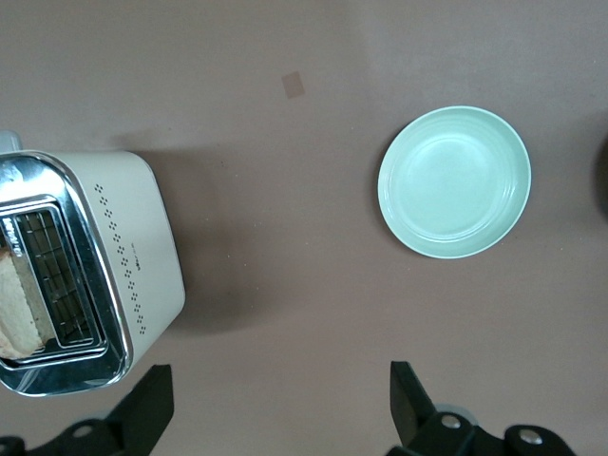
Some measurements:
- Checking alignment with the pale mint-green plate at 454,178: does the arm go left or right?
- Right, as far as I can tell.
- Left or right: which way must the jaws travel to line up with the bread slice at 22,336?
- Confirmed: left.
- With depth held fixed, what translation aligns the gripper with the toaster at 87,237? No need to be exact.
- 20 centimeters to the left and 4 centimeters up to line up with the toaster at 87,237.
- In gripper-forward terms, how far away is the toaster at 87,237 from the tips? No need to be exact.
- Still 18 centimeters.
